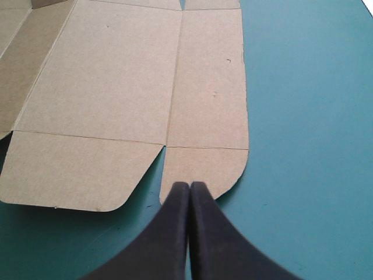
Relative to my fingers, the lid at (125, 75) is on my left.
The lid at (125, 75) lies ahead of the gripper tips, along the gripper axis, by 31.2 cm.
